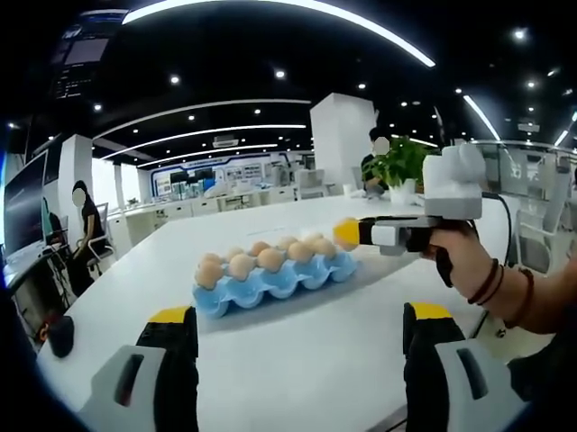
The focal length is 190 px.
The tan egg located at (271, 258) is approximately 3.6 cm in width.
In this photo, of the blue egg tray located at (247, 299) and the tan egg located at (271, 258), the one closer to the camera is the blue egg tray.
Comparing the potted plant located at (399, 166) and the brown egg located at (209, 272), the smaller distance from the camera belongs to the brown egg.
